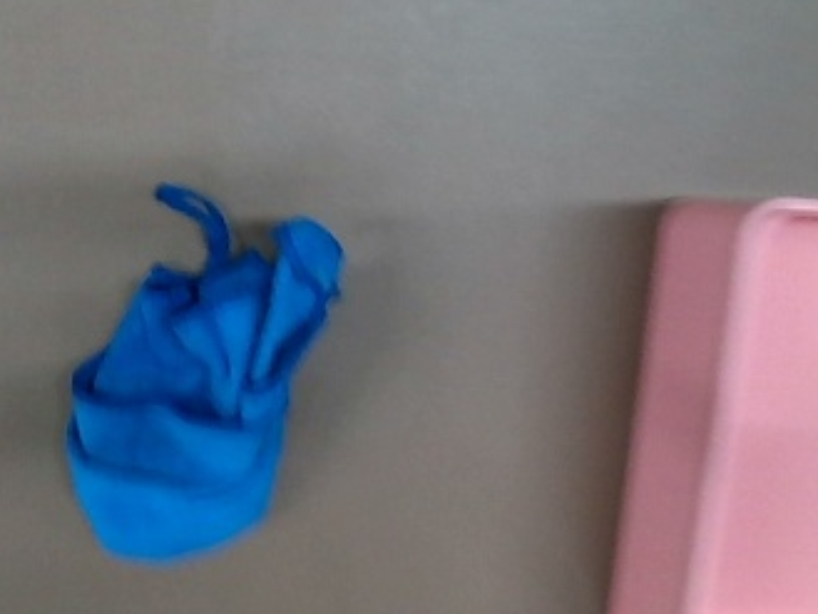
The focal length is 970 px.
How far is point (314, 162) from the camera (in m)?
0.414
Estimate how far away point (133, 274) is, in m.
0.425
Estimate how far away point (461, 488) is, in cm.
44.5
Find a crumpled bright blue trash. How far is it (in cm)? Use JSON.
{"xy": [190, 401], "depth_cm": 40.2}
